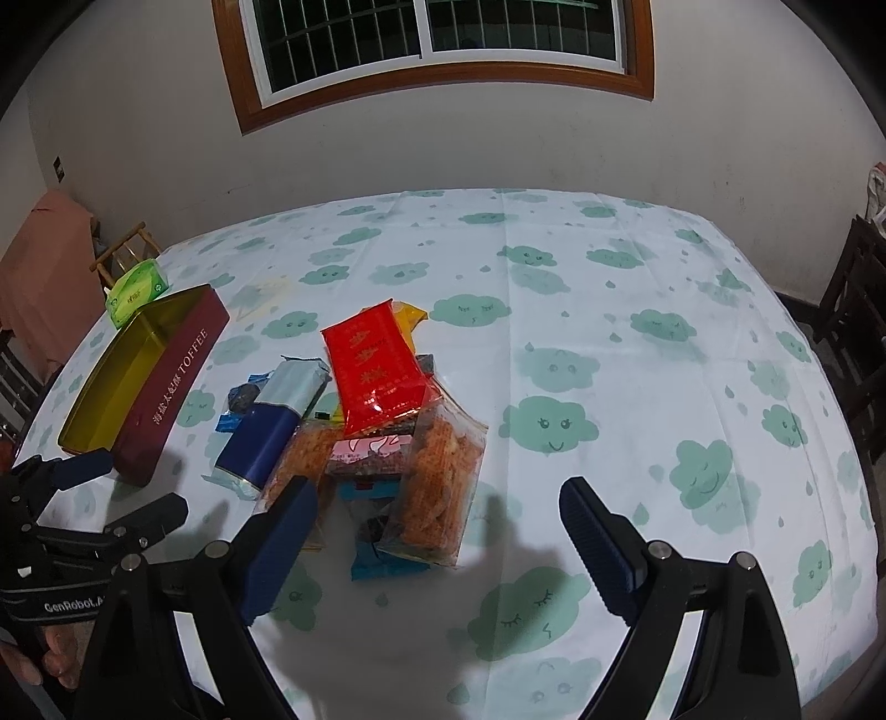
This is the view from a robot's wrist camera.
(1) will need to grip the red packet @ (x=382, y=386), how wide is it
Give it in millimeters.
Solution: 53 mm.
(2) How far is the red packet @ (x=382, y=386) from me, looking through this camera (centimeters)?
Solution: 20.4 cm.
